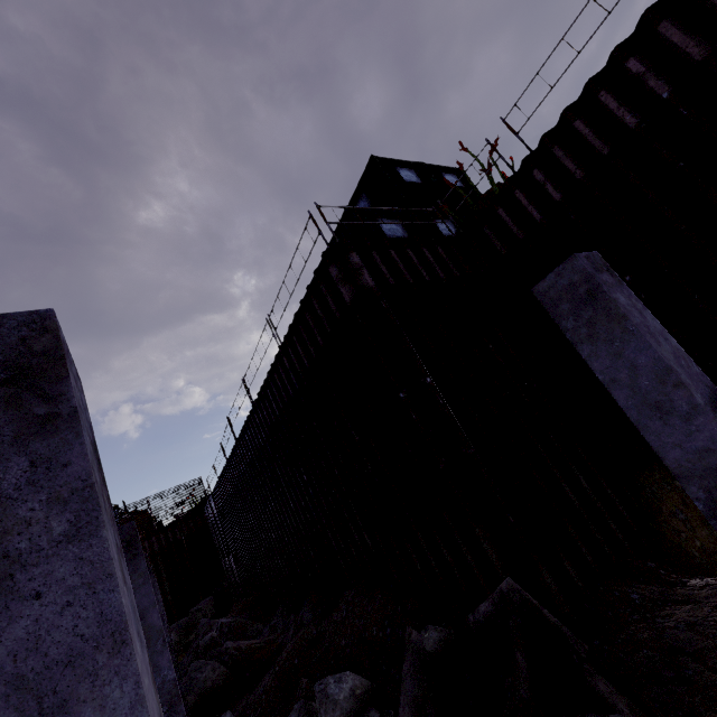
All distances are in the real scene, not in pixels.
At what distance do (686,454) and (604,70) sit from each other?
6.73m

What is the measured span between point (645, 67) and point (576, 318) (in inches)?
201

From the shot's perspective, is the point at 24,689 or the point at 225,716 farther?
the point at 225,716

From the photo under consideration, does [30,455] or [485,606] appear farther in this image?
[485,606]

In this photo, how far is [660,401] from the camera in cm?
355

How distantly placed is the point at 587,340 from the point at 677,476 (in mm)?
1572

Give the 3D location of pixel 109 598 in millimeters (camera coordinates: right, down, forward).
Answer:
(-711, 685, 1022)

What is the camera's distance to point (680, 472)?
3539mm

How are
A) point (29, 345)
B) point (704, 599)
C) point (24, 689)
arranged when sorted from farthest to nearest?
point (704, 599) → point (29, 345) → point (24, 689)

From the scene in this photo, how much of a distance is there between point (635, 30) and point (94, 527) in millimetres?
9266

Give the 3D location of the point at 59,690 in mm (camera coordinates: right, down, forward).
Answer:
(-751, 836, 902)

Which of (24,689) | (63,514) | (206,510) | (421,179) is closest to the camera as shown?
(24,689)

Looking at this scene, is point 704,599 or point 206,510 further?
point 206,510

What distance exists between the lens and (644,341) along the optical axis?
354 centimetres

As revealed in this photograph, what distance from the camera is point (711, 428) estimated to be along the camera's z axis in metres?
3.28

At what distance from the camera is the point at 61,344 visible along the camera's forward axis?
1.31 meters

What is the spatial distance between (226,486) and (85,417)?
787 inches

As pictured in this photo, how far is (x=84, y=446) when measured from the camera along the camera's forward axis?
3.88ft

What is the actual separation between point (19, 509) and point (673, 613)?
6.67m

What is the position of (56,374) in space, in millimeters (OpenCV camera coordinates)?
(-1055, 57, 1253)

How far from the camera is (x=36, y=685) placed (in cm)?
89

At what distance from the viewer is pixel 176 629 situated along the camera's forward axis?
17.7 metres

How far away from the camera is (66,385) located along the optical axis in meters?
1.25
